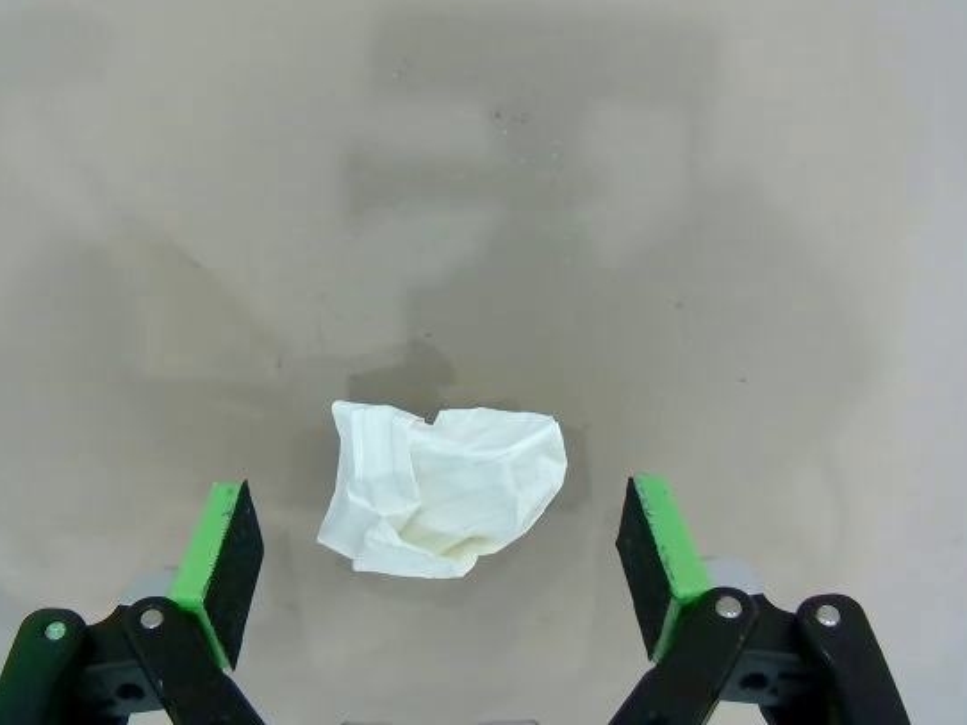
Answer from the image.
Prompt: What width must the gripper clear to close on the crumpled paper at (445, 490)?
Response: 4.8 cm.

Prompt: Quick one: depth of the crumpled paper at (445, 490)?
Response: 13.2 cm.

